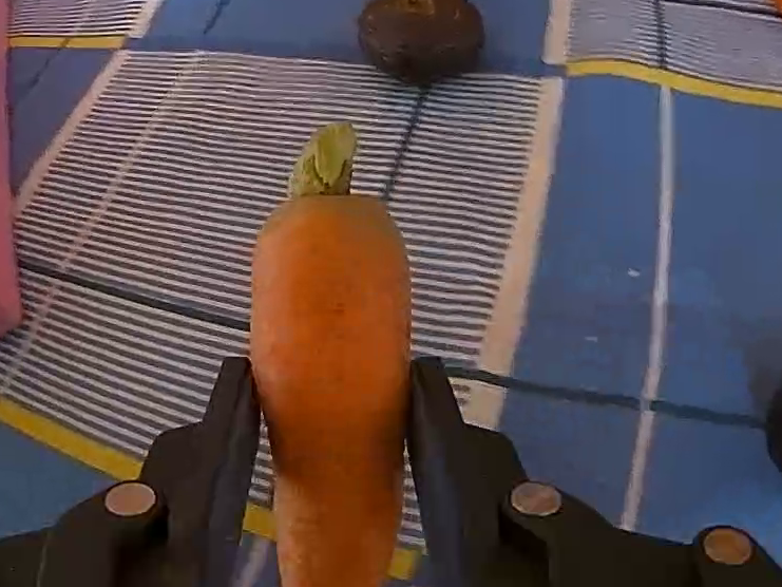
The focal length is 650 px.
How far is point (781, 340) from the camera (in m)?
0.129
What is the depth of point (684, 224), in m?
0.156
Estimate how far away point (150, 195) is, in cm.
20.7
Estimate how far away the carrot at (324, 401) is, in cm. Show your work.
Actual size: about 2.5 cm
Edges: (260, 401), (407, 401)
Size in pixels = 407 - 260 = 147 px
Depth = focal length * actual size / size in pixels = 650 * 2.5 / 147 = 11.1 cm
